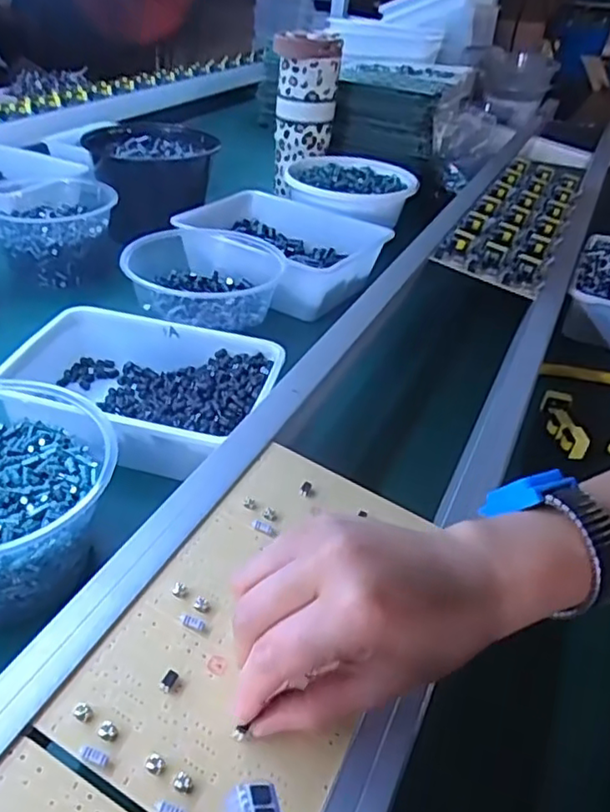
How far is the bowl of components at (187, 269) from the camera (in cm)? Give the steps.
Endpoints: (119, 261), (277, 287)
Real size ≈ 15.6 cm
Apparent size = √((277 − 119)² + (287 − 261)²) = 160 px
Focal length ≈ 620 px
Distance from the camera = focal length × real size / apparent size = 620 × 15.6 / 160 = 60.5 cm
